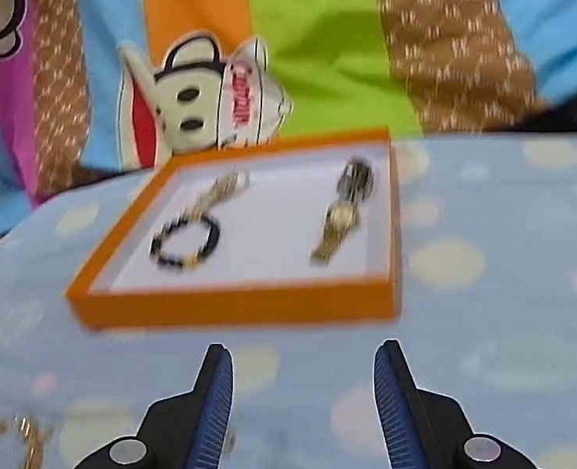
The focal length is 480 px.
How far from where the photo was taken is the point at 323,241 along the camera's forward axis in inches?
13.00

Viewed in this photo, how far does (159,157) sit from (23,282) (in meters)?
0.239

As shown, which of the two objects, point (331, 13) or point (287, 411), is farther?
point (331, 13)

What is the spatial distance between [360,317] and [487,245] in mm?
99

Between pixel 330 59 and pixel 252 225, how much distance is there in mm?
260

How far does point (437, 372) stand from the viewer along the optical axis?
21.9 centimetres

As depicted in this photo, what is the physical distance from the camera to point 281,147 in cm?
43.3

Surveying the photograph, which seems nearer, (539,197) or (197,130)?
(539,197)

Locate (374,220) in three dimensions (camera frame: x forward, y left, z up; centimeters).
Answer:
(34.2, -6.1, 1.0)

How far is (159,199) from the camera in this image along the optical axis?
424mm

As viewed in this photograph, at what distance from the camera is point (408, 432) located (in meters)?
0.085

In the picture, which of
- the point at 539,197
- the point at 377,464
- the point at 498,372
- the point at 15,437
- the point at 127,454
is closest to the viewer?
the point at 127,454

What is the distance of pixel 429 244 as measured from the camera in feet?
0.992

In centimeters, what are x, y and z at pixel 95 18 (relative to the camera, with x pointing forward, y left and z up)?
(55.0, 25.1, 27.8)

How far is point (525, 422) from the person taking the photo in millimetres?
181

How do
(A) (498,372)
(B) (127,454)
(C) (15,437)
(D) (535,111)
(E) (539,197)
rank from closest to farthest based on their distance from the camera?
(B) (127,454) < (A) (498,372) < (C) (15,437) < (E) (539,197) < (D) (535,111)

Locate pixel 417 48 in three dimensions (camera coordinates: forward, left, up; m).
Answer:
(0.504, -0.143, 0.209)

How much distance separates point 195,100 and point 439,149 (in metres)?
0.286

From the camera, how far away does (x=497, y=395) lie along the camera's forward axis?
19.8 cm

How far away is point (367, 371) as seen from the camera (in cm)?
23.0

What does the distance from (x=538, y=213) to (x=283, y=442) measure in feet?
0.737

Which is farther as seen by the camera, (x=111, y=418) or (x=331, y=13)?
(x=331, y=13)

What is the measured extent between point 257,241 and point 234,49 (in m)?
0.295
